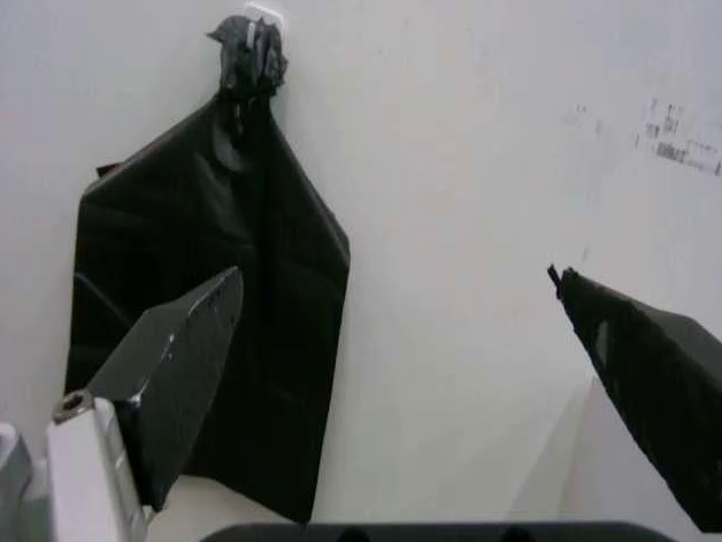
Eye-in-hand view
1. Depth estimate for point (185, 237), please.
~42.7cm
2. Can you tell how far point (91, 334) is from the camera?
~42.5cm
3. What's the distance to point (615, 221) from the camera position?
~48.5cm
